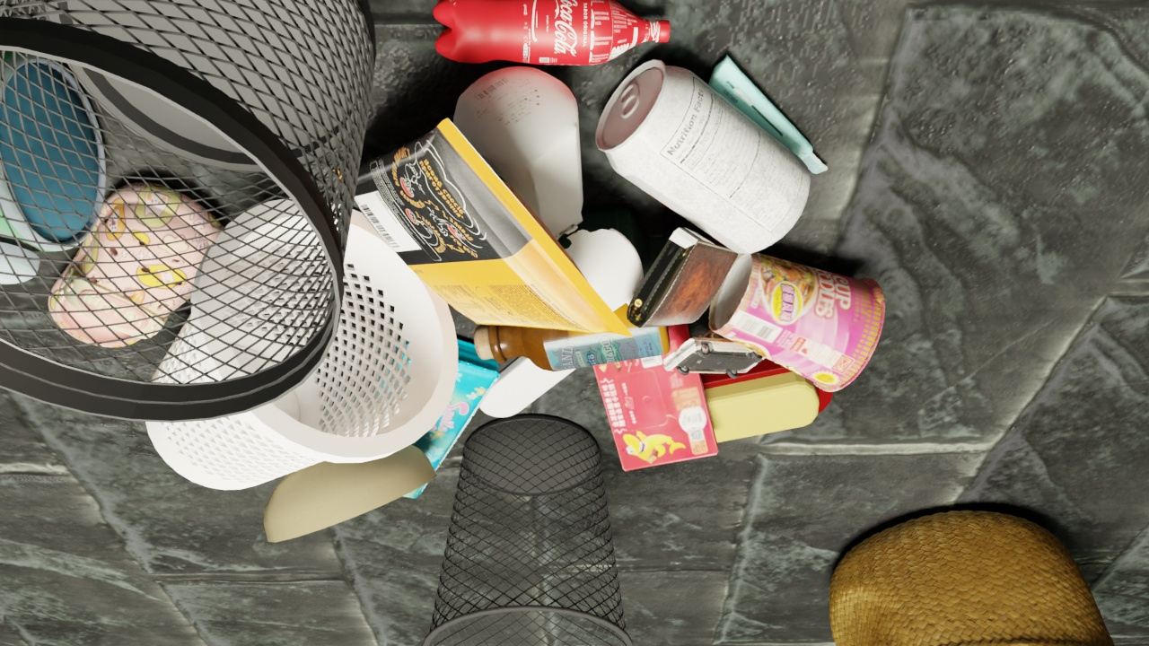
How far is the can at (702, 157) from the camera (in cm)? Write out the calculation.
Opposite edges: (615, 90), (790, 230)
Actual size ~ 15.0 cm
Size in pixels = sqrt((790 - 615)**2 + (230 - 90)**2) = 224 px
Focal length ~ 820 px
Distance = focal length * actual size / size in pixels = 820 * 15.0 / 224 = 54.9 cm
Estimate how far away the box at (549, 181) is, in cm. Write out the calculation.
Opposite edges: (473, 82), (640, 281)
Actual size ~ 17.1 cm
Size in pixels = sqrt((640 - 473)**2 + (281 - 82)**2) = 260 px
Distance = focal length * actual size / size in pixels = 820 * 17.1 / 260 = 53.9 cm
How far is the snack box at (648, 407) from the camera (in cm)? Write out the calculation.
Opposite edges: (641, 358), (666, 464)
Actual size ~ 9.6 cm
Size in pixels = sqrt((666 - 641)**2 + (464 - 358)**2) = 109 px
Distance = focal length * actual size / size in pixels = 820 * 9.6 / 109 = 72.2 cm
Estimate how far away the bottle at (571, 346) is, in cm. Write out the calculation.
Opposite edges: (475, 349), (668, 350)
Actual size ~ 15.8 cm
Size in pixels = sqrt((668 - 475)**2 + (350 - 349)**2) = 193 px
Distance = focal length * actual size / size in pixels = 820 * 15.8 / 193 = 67.1 cm
